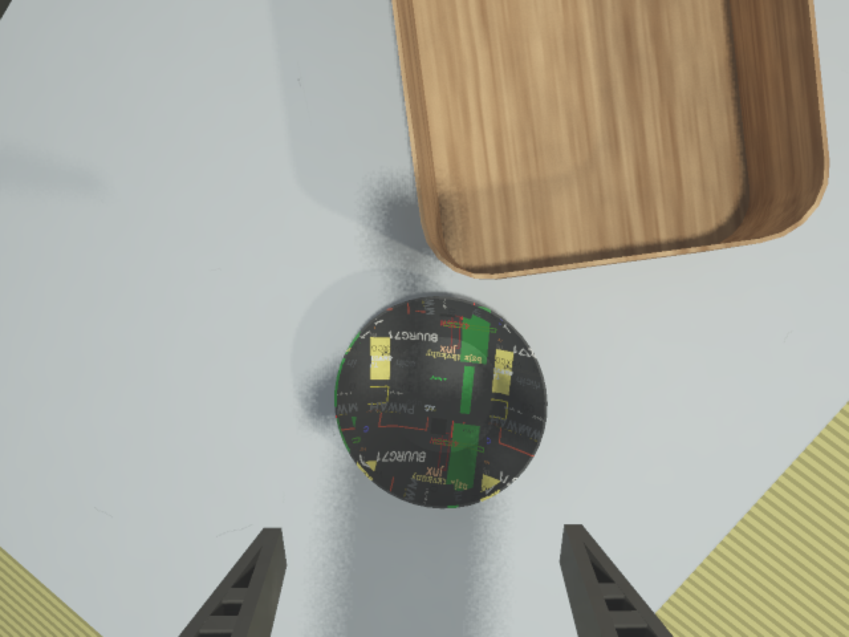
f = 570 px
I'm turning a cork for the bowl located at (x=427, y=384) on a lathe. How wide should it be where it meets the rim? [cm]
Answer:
11.6
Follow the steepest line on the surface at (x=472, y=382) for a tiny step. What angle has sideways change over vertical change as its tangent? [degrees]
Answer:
90
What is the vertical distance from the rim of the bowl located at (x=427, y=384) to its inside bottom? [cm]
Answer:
2.4
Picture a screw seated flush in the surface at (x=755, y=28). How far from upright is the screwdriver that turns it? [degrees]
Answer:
90
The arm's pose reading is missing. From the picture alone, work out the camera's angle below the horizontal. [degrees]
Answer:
81
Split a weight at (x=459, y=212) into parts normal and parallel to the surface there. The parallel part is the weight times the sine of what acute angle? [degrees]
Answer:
0
